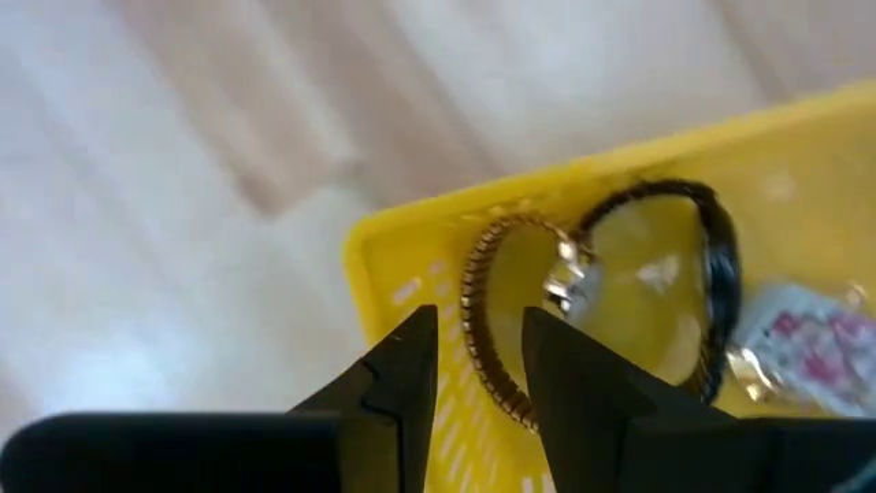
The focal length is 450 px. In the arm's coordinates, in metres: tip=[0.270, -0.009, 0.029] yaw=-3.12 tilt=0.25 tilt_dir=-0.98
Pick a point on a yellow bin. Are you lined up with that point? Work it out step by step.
Yellow bin: pixel (786, 159)
Going straight down, the gripper lands at: (486, 293)
Offset right in the picture ≈ 0.089 m
Offset up in the picture ≈ 0.042 m
Picture right, in the arm's axes = (cos(yaw), sin(yaw)) = (cos(-3.12), sin(-3.12)) = (-1.000, -0.022)
Picture up, in the arm's axes = (-sin(yaw), cos(yaw)) = (0.022, -1.000)
Move = offset right · picture right + offset up · picture up = 0.089 · (-1.000, -0.022) + 0.042 · (0.022, -1.000) = (-0.088, -0.044) m
Target = tip + move = (0.270, -0.009) + (-0.088, -0.044) = (0.182, -0.053) m
Length of the move = √((-0.088)² + (-0.044)²) = 0.098 m
Lined up (within 0.02 m)? 0.098 ≥ 0.02, so no
